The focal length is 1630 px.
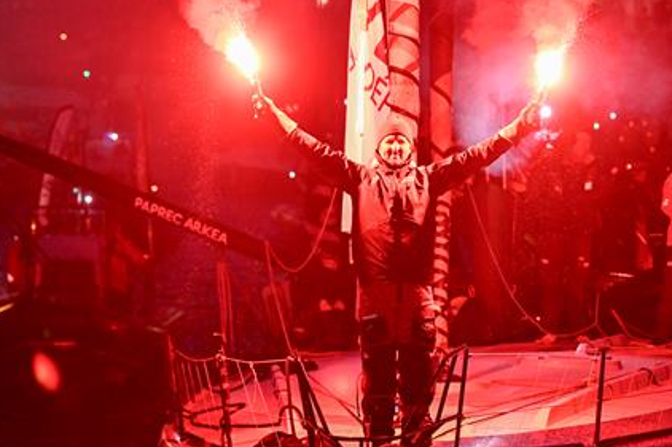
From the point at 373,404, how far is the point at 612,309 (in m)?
5.11

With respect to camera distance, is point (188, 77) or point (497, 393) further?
point (188, 77)

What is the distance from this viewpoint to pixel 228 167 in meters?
47.4

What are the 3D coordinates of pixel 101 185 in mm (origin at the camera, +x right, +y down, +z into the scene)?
(-1780, -290, 12310)

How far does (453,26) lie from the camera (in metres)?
12.8

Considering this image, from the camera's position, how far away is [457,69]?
900 inches

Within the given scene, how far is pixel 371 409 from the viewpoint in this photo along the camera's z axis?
10077 mm

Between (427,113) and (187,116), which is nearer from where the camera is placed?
(427,113)

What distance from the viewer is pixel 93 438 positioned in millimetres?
18742

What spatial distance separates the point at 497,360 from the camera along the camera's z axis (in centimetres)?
1376

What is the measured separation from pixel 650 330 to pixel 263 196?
96.9 feet

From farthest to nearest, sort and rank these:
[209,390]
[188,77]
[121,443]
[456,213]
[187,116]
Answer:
[187,116] → [188,77] → [121,443] → [456,213] → [209,390]

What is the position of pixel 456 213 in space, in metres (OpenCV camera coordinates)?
(1.09, -0.09, 14.76)

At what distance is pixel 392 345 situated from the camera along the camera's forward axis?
1021 cm

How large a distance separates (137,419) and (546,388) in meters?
8.52

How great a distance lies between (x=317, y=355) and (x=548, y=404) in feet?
9.22

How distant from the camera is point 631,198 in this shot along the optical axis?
691 inches

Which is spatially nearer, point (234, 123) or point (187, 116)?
point (234, 123)

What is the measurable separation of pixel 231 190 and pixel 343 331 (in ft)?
104

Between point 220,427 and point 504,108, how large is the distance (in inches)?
319

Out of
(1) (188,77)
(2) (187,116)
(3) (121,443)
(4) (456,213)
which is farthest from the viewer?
(2) (187,116)

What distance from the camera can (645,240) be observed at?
17.3m

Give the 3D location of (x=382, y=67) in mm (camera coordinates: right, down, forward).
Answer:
(316, -1052, 11014)
